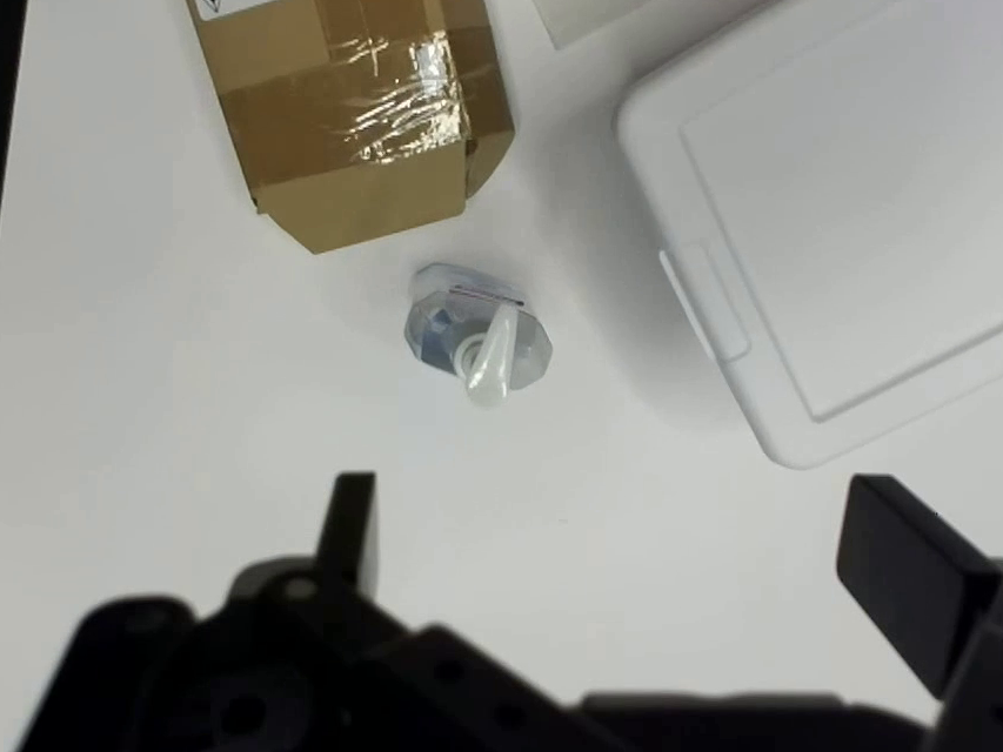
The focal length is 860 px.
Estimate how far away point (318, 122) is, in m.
0.434
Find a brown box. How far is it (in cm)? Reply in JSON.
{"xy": [355, 64], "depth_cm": 42.3}
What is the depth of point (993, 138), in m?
0.380
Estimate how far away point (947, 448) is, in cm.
55.4
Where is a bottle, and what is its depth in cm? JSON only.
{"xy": [475, 334], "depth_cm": 40.4}
